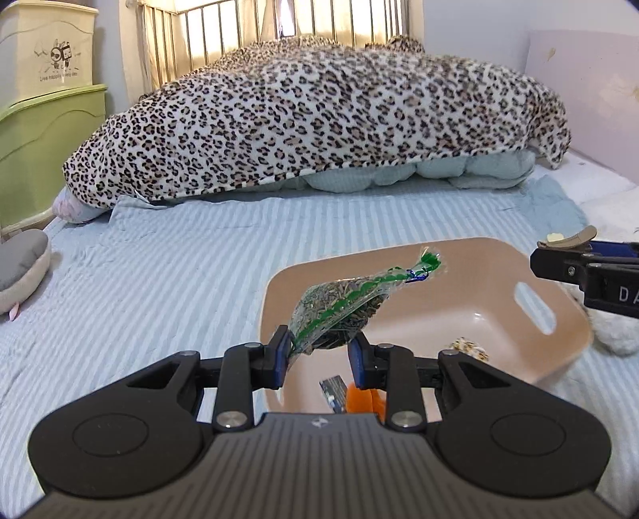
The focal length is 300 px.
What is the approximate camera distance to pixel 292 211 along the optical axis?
653 millimetres

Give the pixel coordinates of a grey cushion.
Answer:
(22,269)

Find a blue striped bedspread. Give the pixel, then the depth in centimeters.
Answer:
[160, 288], 44.9 centimeters

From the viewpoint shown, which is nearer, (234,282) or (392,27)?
(234,282)

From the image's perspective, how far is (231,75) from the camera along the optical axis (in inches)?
26.31

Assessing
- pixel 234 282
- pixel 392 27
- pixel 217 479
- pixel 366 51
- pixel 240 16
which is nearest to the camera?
pixel 217 479

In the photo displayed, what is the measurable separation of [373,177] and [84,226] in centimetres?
86.6

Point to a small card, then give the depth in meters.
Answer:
(334, 389), 0.281 meters

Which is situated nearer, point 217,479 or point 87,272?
point 217,479

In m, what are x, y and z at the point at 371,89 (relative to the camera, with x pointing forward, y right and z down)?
(0.591, 0.116, -0.388)

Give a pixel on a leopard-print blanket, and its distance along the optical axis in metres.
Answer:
(320, 120), 0.620 metres

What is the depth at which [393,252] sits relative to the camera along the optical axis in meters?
0.32

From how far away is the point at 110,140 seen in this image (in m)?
0.64

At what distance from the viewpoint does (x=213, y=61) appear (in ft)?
5.01

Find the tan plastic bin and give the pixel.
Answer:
(567, 339)

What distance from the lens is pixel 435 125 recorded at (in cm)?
61.0

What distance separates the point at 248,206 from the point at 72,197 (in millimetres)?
577

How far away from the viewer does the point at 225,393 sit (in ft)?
0.23

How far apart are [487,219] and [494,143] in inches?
8.42

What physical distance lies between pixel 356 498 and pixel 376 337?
0.33 m

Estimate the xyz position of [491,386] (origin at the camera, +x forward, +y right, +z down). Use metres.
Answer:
(0.073, 0.052, 0.038)

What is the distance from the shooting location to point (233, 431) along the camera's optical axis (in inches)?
2.19
